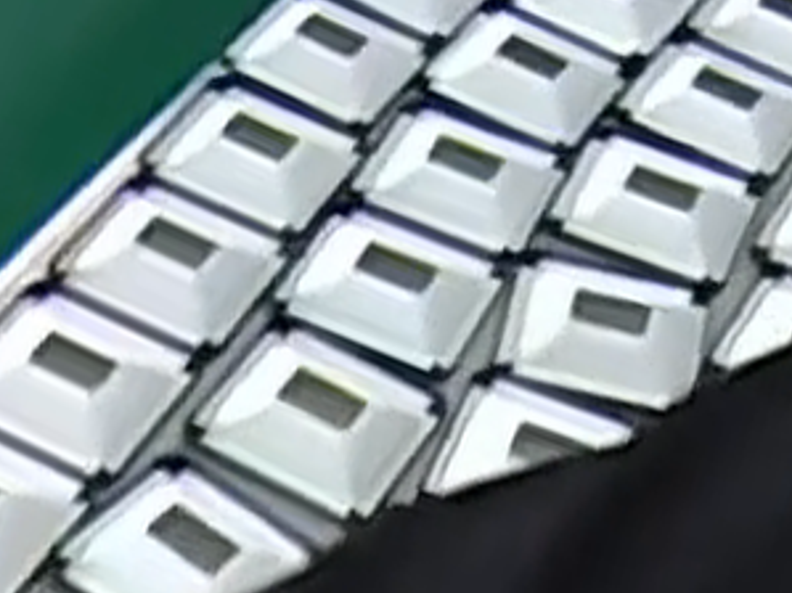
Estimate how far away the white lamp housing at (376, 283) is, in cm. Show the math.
Edges: (305, 252), (479, 327)
Real size ≈ 7.5 cm
Size in the image = √((479 − 305)² + (327 − 252)²) = 189 px
Focal length ≈ 2060 px
Distance from the camera = focal length × real size / size in the image = 2060 × 7.5 / 189 = 81.7 cm
